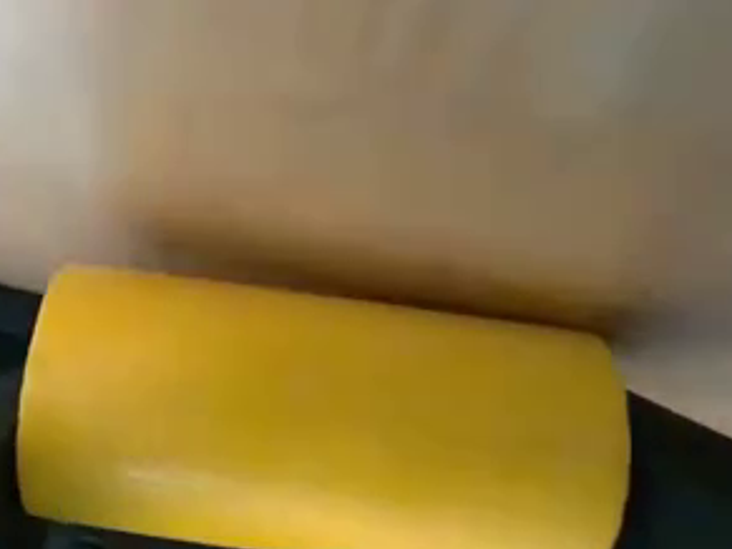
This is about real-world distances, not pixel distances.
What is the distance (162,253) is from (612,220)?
2.01 inches

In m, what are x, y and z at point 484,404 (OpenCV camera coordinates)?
(0.011, 0.012, 0.080)

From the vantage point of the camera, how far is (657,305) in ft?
0.295

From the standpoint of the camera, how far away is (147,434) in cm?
7.5

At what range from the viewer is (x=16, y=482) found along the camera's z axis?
8.2 centimetres

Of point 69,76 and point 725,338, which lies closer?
point 69,76

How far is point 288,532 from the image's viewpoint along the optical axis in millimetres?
79

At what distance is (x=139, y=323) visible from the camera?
7.8 cm

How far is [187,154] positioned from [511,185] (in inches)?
1.14

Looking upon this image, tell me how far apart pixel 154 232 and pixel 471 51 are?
0.159 feet

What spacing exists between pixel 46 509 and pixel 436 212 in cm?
5.0

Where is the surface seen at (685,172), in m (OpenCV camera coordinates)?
(0.024, -0.008, 0.067)

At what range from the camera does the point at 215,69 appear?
6.2 centimetres

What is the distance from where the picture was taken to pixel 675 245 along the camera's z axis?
77 mm

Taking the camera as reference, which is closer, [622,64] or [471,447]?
[622,64]

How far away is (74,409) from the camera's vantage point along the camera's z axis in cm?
7.4
